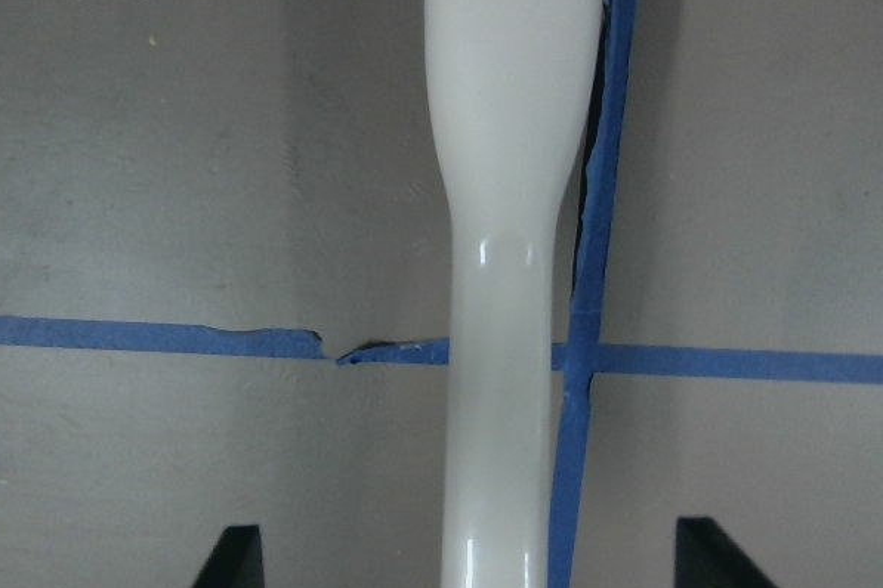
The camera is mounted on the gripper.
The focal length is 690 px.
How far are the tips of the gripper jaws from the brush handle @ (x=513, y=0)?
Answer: It measures 4.7 in.
